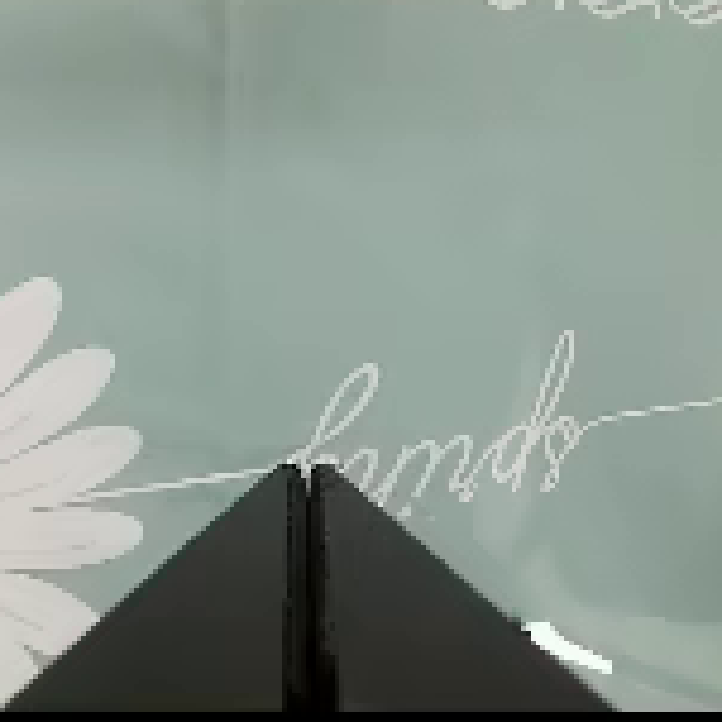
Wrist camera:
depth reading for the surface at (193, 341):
26 cm.
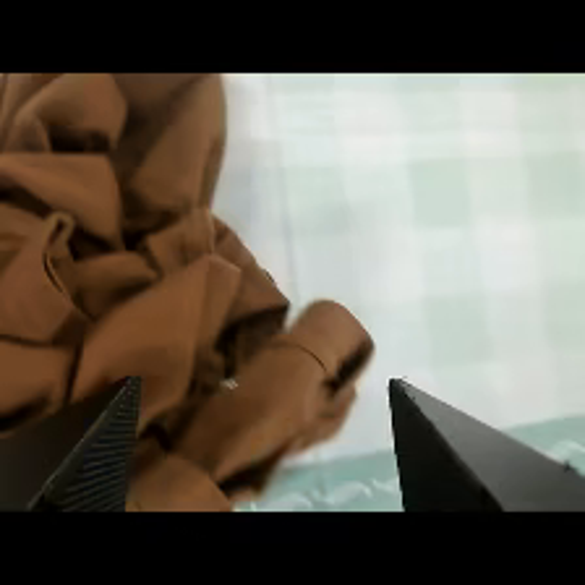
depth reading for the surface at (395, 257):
36 cm.
